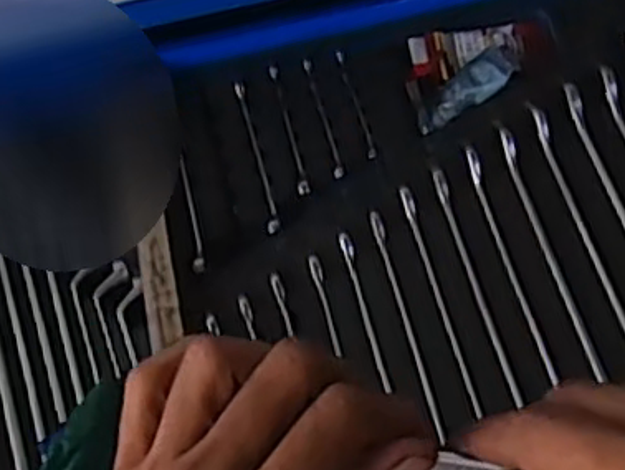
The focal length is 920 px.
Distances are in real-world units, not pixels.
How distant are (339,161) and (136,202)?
14.9 centimetres

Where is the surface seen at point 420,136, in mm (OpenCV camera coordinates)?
(79, -72, 673)

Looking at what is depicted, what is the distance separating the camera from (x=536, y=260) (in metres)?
0.618

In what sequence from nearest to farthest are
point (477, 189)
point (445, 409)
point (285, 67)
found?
point (445, 409) → point (477, 189) → point (285, 67)

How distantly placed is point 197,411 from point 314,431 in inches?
1.65

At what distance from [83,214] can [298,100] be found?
180 mm

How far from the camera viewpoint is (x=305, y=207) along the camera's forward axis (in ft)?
2.131

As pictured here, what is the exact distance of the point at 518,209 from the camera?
63.4cm

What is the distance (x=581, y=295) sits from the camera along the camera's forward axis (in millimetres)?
604

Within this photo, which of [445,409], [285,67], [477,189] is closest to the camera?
[445,409]

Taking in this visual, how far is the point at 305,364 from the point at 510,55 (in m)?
0.467

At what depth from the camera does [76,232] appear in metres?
0.649

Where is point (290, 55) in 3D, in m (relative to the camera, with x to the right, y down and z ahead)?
(-0.017, -0.138, 0.706)

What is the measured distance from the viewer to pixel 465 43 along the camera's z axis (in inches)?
28.01

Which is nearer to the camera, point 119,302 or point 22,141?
point 119,302

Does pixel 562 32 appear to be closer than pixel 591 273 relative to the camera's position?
No

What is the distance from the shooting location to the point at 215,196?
66.2 centimetres

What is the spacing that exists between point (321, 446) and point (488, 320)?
0.348 meters

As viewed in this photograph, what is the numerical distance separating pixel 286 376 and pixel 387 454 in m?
0.039

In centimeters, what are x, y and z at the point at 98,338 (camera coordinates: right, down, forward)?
(-14.2, 6.8, 61.2)

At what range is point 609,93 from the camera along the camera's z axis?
2.177ft

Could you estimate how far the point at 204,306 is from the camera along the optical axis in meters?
0.609

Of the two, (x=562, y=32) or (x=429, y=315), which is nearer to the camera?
(x=429, y=315)
